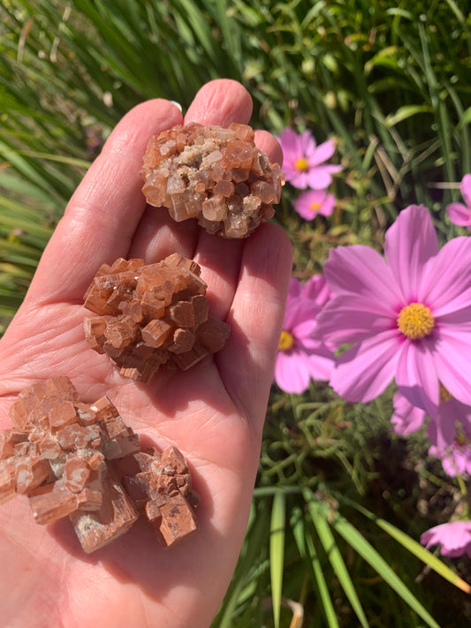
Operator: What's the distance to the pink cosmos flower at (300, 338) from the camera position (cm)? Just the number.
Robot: 32.0
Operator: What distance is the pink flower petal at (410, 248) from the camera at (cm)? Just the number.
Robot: 26.1
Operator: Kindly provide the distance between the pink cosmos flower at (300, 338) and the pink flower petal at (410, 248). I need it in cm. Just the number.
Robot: 7.6
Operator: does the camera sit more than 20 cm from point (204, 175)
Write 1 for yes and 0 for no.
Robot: 1
